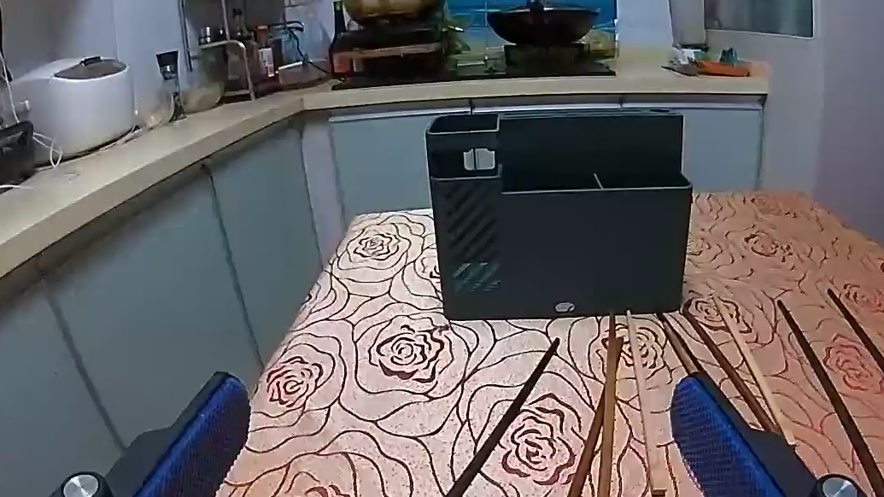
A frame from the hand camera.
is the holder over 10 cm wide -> yes
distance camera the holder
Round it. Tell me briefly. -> From the lens, the holder is about 41 cm away.
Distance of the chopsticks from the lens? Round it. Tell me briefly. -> The range from the camera to the chopsticks is 27 cm.
